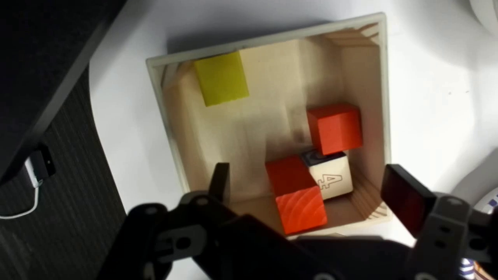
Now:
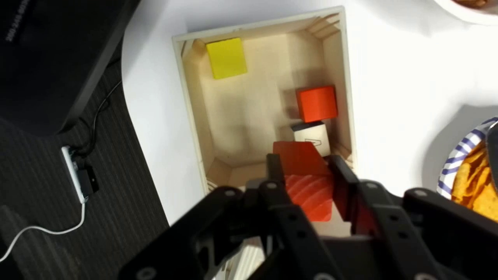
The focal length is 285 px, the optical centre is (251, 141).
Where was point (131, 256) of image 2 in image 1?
[91, 244]
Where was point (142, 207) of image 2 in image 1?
[105, 193]
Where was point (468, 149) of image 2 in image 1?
out of view
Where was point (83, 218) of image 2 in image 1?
[36, 203]
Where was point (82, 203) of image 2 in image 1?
[35, 187]
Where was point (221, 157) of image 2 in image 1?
hidden
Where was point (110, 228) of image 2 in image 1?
[68, 214]
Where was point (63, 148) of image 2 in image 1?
hidden
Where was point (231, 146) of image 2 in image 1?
hidden
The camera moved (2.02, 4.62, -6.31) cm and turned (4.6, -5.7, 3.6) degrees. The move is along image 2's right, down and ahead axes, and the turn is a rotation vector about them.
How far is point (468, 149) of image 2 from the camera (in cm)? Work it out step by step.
In image 1: out of view, so can't triangulate
Depth by eye ≈ 25.7 cm
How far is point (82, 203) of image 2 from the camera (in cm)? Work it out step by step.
In image 1: (35, 187)
Lens distortion: small
Corrected for the turn = (35, 187) rotated by (-4.6, 5.7, -3.6) degrees = (77, 219)
Shift in y = 219 - 203 = 16 px
Pixels from centre = 219 - 141 = 78 px
Depth = (focal length · move down - pixels from centre · move ahead) / shift = (285 · 4.62 - 78 · (-6.31)) / 16 = (1316.7 - (-492.18)) / 16 = 1808.88 / 16 = 113.1 cm
